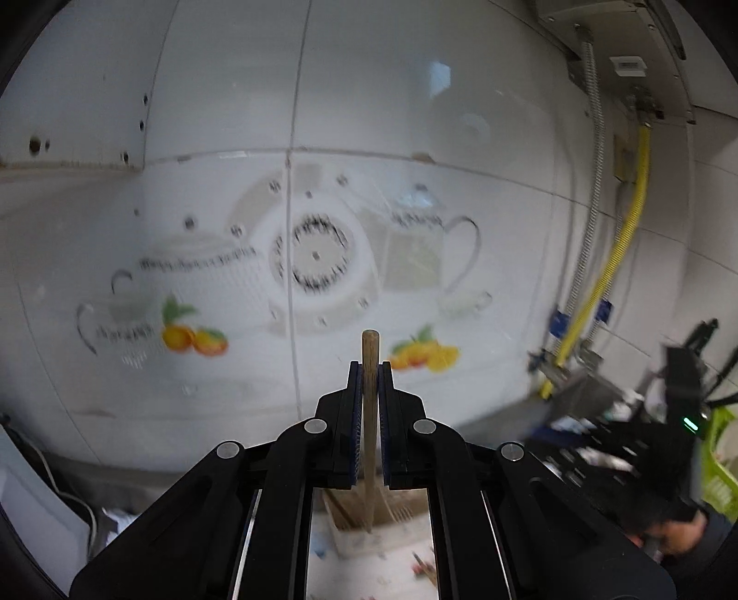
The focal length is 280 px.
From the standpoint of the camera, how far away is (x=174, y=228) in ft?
0.594

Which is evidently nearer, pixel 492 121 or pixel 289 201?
pixel 289 201

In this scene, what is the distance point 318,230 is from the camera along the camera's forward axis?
227 mm

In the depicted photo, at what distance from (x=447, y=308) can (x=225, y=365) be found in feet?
0.781

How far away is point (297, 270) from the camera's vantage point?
23.3 centimetres

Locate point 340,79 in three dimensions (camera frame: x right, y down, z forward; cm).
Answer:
(-2.5, -18.0, 18.2)

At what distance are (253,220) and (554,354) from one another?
457 millimetres

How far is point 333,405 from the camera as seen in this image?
3.66 inches

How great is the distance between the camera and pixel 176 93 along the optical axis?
0.138m

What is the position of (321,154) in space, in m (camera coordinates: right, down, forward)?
(-0.039, -0.115, 0.204)

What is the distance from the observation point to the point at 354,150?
211 mm

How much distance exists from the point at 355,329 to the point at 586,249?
0.329 metres

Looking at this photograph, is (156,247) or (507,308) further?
(507,308)

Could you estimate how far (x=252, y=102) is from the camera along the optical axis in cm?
16.7

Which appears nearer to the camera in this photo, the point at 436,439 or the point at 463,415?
the point at 436,439

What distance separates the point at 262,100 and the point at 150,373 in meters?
0.267

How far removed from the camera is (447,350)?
0.333 metres

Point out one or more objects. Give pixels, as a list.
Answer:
- cream utensil holder (365, 513)
